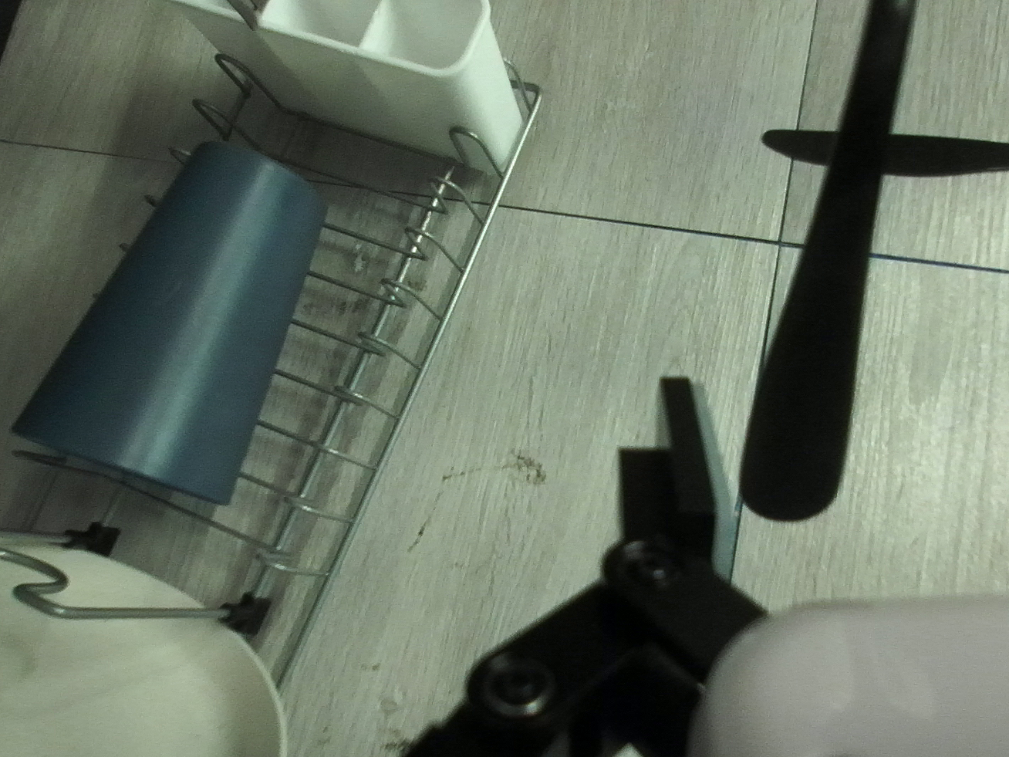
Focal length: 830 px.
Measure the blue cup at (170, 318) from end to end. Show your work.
Real span ~ 15.1 cm
Edges: (120, 468), (230, 144)
Apparent span = sqrt((230 - 120)**2 + (468 - 144)**2) = 342 px
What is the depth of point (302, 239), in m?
0.38
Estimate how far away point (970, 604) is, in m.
0.08
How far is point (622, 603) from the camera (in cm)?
10.1
